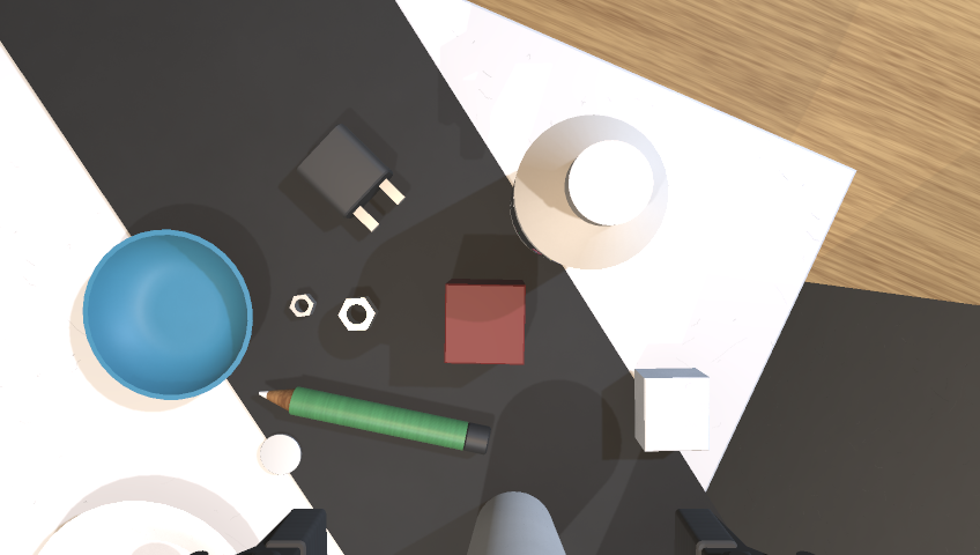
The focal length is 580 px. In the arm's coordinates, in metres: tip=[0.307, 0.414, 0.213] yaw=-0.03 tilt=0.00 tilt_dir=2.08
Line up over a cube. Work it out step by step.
Cube: pixel (484, 322)
Going straight down, the gripper lands at: (499, 371)
Offset right in the picture ≈ -0.008 m
Offset up in the picture ≈ 0.037 m
Picture right, in the arm's axes = (cos(yaw), sin(yaw)) = (cos(-0.03), sin(-0.03)) = (1.000, -0.030)
Picture up, in the arm's axes = (-sin(yaw), cos(yaw)) = (0.030, 1.000)
Move = offset right · picture right + offset up · picture up = -0.008 · (1.000, -0.030) + 0.037 · (0.030, 1.000) = (-0.007, 0.037) m
Target = tip + move = (0.307, 0.414) + (-0.007, 0.037) = (0.300, 0.451) m
Length of the move = √((-0.007)² + 0.037²) = 0.038 m
Lined up to begin with (within 0.02 m)? 0.038 ≥ 0.02, so no
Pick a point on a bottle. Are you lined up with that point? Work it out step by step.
Bottle: pixel (591, 191)
Going straight down, the gripper lands at: (499, 371)
Offset right in the picture ≈ 0.033 m
Offset up in the picture ≈ 0.098 m
Picture right, in the arm's axes = (cos(yaw), sin(yaw)) = (cos(-0.03), sin(-0.03)) = (1.000, -0.030)
Picture up, in the arm's axes = (-sin(yaw), cos(yaw)) = (0.030, 1.000)
Move = offset right · picture right + offset up · picture up = 0.033 · (1.000, -0.030) + 0.098 · (0.030, 1.000) = (0.036, 0.097) m
Target = tip + move = (0.307, 0.414) + (0.036, 0.097) = (0.343, 0.511) m
Length of the move = √(0.036² + 0.097²) = 0.103 m
Lined up (within 0.02 m)? 0.103 ≥ 0.02, so no
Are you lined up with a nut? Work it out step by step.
Nut: pixel (350, 320)
Going straight down, the gripper lands at: (499, 371)
Offset right in the picture ≈ -0.090 m
Offset up in the picture ≈ 0.033 m
Picture right, in the arm's axes = (cos(yaw), sin(yaw)) = (cos(-0.03), sin(-0.03)) = (1.000, -0.030)
Picture up, in the arm's axes = (-sin(yaw), cos(yaw)) = (0.030, 1.000)
Move = offset right · picture right + offset up · picture up = -0.090 · (1.000, -0.030) + 0.033 · (0.030, 1.000) = (-0.089, 0.036) m
Target = tip + move = (0.307, 0.414) + (-0.089, 0.036) = (0.218, 0.450) m
Length of the move = √((-0.089)² + 0.036²) = 0.096 m
Lined up (within 0.02 m)? 0.096 ≥ 0.02, so no
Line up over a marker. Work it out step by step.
Marker: pixel (383, 419)
Going straight down, the gripper lands at: (499, 371)
Offset right in the picture ≈ -0.069 m
Offset up in the picture ≈ -0.024 m
Picture right, in the arm's axes = (cos(yaw), sin(yaw)) = (cos(-0.03), sin(-0.03)) = (1.000, -0.030)
Picture up, in the arm's axes = (-sin(yaw), cos(yaw)) = (0.030, 1.000)
Move = offset right · picture right + offset up · picture up = -0.069 · (1.000, -0.030) + (-0.024) · (0.030, 1.000) = (-0.070, -0.022) m
Target = tip + move = (0.307, 0.414) + (-0.070, -0.022) = (0.237, 0.392) m
Length of the move = √((-0.070)² + (-0.022)²) = 0.073 m
Lined up to begin with (within 0.02 m)? 0.073 ≥ 0.02, so no
